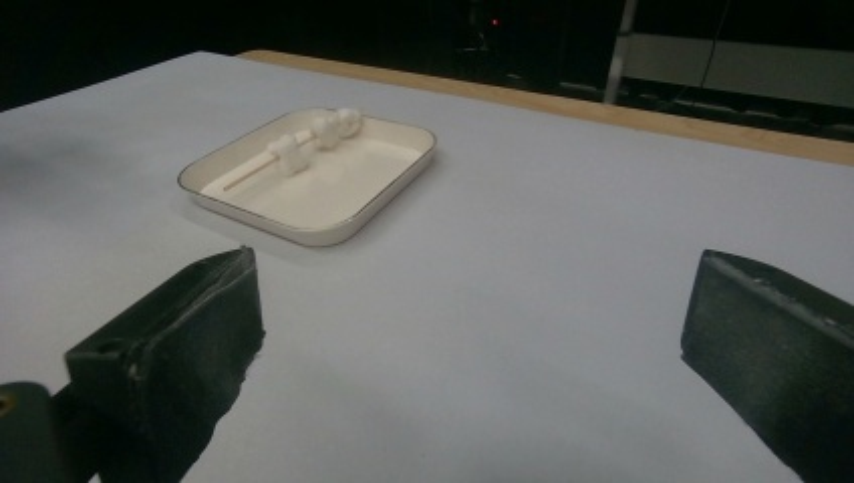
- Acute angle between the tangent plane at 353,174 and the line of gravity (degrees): 89
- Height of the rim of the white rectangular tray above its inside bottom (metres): 0.017
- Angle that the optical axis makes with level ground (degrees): 39
